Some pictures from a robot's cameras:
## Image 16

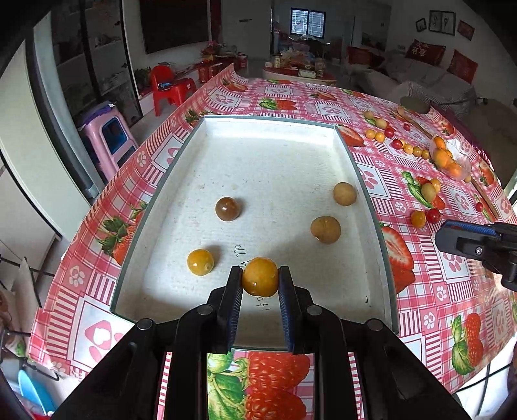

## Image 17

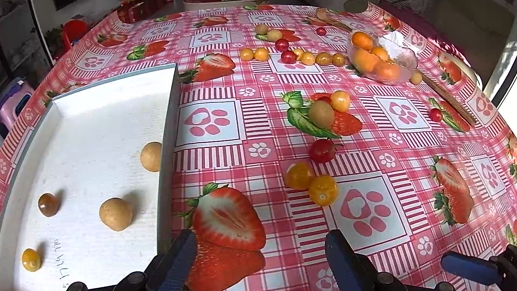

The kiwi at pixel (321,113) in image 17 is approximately 3 cm in width.
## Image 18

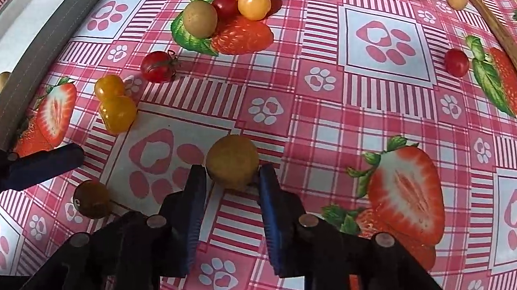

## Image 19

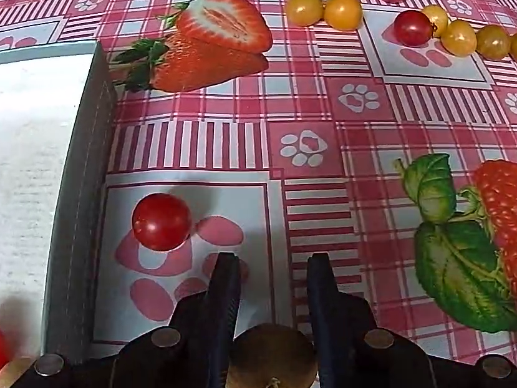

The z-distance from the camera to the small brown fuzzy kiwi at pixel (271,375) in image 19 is 9 cm.
